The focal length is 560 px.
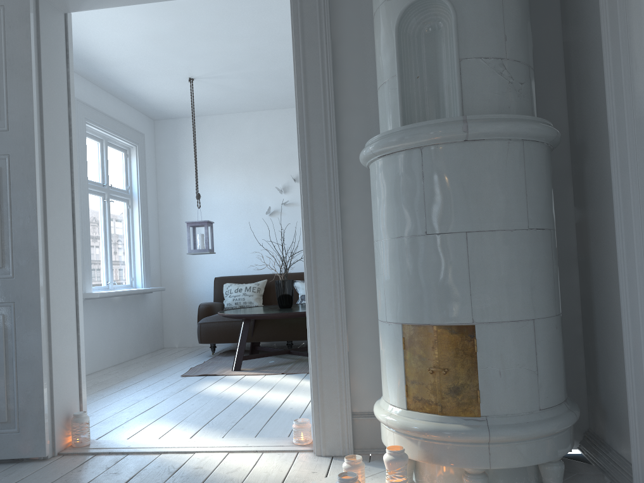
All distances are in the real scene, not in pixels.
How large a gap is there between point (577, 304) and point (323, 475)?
4.34 ft

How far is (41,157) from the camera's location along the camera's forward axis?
2.82m

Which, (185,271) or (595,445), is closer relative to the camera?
(595,445)

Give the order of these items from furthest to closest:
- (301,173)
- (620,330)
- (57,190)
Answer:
1. (57,190)
2. (301,173)
3. (620,330)

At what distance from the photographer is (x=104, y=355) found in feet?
17.9

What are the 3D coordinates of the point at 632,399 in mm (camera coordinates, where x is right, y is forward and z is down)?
(1013, 1821, 514)

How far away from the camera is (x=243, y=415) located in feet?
11.0

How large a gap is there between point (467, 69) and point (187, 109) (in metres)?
5.13

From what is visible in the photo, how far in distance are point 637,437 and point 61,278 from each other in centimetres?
264

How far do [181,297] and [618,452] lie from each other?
5.50 metres

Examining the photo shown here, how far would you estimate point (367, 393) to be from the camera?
257cm

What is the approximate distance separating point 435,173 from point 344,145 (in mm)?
761

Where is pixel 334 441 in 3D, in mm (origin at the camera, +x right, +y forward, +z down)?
(55, 2530, 908)

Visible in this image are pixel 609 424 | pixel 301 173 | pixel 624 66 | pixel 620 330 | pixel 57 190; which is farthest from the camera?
pixel 57 190

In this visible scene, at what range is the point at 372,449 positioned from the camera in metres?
2.54

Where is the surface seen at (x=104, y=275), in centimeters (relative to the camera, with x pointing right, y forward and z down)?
(-220, 568, 35)

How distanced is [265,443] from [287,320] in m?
2.96

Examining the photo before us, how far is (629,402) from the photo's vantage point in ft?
6.04

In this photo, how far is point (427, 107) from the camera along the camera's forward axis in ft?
7.09

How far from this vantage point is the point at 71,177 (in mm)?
3075

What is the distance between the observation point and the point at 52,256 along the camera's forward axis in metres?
2.82

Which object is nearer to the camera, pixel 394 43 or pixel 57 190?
pixel 394 43

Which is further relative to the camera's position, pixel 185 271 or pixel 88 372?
pixel 185 271
